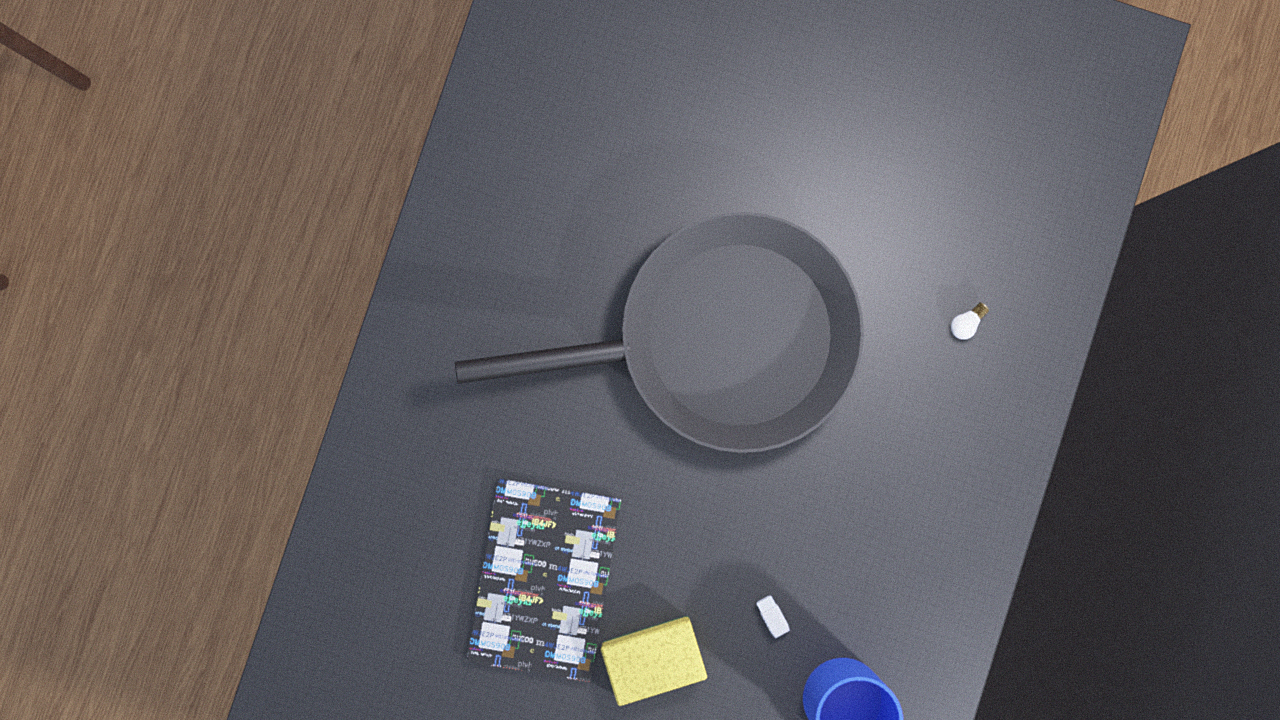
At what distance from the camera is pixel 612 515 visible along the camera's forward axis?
1259 mm

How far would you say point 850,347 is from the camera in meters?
1.245

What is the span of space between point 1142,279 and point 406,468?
1185 millimetres

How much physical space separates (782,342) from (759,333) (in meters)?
0.025

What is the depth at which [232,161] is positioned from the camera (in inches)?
86.25

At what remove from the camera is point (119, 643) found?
2148 millimetres

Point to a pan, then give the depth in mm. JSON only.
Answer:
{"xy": [727, 334], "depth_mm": 1275}

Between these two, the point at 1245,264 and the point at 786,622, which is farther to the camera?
the point at 1245,264

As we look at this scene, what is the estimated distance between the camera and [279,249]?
2183mm

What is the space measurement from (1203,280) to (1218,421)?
0.258 meters

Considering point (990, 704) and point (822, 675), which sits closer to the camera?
point (822, 675)

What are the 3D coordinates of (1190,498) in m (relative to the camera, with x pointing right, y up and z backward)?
(0.656, -0.165, -1.478)

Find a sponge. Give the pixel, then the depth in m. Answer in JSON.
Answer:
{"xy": [653, 660], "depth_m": 1.227}

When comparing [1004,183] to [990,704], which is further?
[990,704]

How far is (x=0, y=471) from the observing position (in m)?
2.163

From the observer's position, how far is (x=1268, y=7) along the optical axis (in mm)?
2203

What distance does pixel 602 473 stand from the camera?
1271 millimetres

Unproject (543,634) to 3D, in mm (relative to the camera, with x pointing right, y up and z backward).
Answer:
(-97, -277, -1253)

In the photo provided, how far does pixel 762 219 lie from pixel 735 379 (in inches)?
6.50
